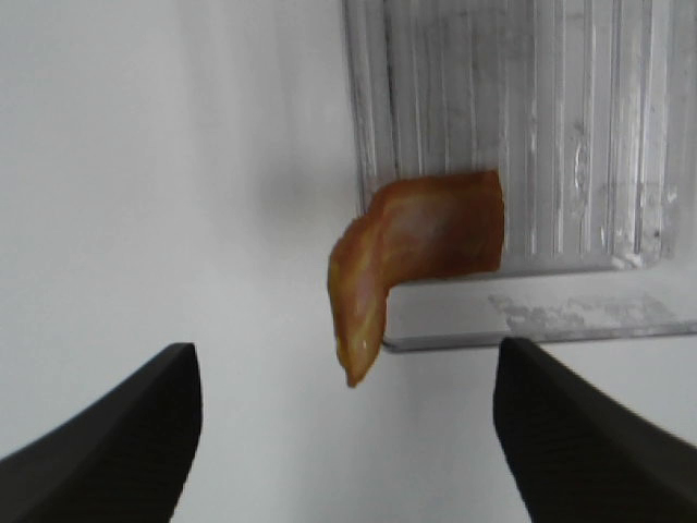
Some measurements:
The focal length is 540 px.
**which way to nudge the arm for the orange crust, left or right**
right

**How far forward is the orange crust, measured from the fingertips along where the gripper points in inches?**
4.3 inches

